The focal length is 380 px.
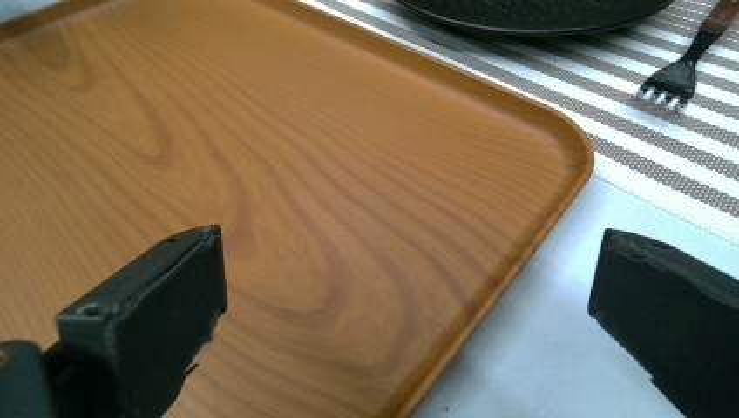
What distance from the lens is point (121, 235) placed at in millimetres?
168

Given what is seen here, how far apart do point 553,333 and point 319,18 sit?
24.0 cm

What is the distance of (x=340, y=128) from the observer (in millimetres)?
202

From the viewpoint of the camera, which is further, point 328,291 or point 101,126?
point 101,126

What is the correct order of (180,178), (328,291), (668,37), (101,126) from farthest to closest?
(668,37), (101,126), (180,178), (328,291)

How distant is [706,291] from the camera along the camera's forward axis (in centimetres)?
6.4

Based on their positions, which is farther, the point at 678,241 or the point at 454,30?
the point at 454,30

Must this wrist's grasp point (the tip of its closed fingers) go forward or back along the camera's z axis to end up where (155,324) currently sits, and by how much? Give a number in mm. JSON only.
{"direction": "back", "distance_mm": 49}

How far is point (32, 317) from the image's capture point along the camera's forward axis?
14.7cm

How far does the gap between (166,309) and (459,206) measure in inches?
4.98

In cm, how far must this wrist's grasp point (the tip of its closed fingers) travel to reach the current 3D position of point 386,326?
4.3

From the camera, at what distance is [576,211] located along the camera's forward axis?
0.166 metres

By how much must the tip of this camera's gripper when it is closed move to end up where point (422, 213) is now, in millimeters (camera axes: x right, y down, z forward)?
(15, -5, 53)

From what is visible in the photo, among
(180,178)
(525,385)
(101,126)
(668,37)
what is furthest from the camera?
(668,37)

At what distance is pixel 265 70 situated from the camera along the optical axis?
0.783ft

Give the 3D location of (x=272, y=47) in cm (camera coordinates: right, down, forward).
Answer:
(-6.5, -10.8, 25.4)

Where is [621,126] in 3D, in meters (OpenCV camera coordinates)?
(0.132, -0.043, 0.196)

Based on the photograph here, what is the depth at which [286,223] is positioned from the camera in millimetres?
166

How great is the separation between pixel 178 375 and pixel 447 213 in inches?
4.75

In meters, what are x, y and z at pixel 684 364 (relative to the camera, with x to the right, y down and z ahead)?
(0.057, 0.028, 0.068)

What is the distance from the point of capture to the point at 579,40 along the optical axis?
0.246 metres

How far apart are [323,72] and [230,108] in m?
0.060

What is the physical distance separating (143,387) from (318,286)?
0.290ft

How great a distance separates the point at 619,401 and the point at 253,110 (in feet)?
0.688

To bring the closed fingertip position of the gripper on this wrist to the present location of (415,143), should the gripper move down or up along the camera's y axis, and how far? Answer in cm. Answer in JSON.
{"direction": "up", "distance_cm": 3.9}

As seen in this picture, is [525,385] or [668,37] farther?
[668,37]

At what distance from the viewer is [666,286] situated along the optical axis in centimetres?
7.1
